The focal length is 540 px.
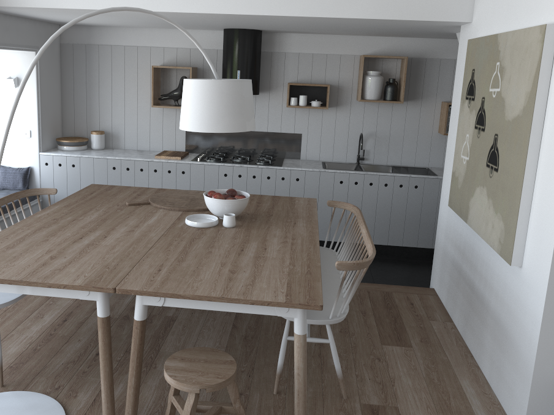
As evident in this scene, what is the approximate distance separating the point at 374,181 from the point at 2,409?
4.00 metres

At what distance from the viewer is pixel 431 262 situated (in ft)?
18.8

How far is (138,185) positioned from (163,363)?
293 centimetres

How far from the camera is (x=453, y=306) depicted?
4079 millimetres

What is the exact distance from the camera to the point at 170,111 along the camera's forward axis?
20.2 ft

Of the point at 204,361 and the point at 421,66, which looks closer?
the point at 204,361

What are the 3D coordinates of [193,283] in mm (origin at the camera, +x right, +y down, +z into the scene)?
(-393, 355, 2550)

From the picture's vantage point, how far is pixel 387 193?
5.69m

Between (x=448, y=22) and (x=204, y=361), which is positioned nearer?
(x=204, y=361)

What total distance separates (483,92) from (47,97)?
4.57 meters

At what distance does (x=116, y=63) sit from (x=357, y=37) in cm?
274

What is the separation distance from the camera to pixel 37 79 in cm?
561

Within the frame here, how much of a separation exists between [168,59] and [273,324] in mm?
3529

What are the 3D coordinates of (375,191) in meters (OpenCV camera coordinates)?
(1.02, -0.17, 5.68)

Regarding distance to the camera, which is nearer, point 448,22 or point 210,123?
point 210,123

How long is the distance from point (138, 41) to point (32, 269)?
13.4ft

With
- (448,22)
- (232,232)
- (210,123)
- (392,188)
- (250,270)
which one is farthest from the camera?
(392,188)

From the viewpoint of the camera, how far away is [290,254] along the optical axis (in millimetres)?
3015

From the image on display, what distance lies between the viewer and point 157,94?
599 centimetres

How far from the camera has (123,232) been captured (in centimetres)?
324

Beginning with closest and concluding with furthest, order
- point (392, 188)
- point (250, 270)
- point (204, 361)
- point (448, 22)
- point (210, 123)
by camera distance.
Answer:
point (204, 361), point (250, 270), point (210, 123), point (448, 22), point (392, 188)

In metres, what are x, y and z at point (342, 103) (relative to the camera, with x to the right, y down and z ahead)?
(0.72, -1.16, 6.04)

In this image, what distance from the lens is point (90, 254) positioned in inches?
111
